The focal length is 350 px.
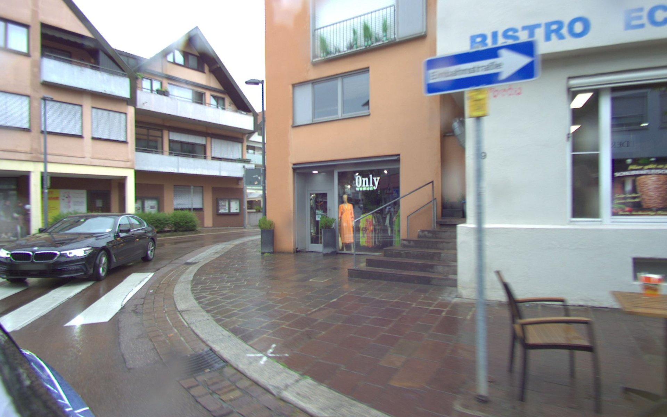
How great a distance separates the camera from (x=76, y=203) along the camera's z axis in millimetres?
19379

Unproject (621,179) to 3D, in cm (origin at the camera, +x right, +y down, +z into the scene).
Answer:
(396, -37, 469)

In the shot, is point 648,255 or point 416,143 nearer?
point 648,255

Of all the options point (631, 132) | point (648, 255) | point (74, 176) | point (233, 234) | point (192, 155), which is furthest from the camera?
point (192, 155)

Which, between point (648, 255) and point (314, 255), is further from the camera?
point (314, 255)

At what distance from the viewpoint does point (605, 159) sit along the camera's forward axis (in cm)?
480

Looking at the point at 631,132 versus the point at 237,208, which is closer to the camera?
the point at 631,132

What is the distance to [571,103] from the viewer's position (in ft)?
7.50

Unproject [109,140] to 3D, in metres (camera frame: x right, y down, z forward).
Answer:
(-11.56, -3.39, 18.27)

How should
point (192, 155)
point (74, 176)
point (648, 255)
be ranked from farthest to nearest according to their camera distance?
point (192, 155), point (74, 176), point (648, 255)

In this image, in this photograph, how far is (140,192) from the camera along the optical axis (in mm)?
21810

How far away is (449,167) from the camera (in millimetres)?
9529

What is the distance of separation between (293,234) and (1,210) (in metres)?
14.6

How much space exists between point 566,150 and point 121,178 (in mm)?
20457

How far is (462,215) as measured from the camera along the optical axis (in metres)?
8.98

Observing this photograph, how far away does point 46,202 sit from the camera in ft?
60.2

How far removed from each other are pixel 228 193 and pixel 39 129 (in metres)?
12.2

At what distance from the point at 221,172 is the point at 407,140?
57.8 feet

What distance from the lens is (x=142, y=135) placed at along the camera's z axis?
24995 millimetres

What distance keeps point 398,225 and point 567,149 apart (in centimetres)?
559

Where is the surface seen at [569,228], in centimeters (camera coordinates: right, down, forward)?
(331, 28, 477)

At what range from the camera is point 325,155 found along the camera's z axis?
10963 millimetres

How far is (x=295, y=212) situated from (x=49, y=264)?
6584 millimetres
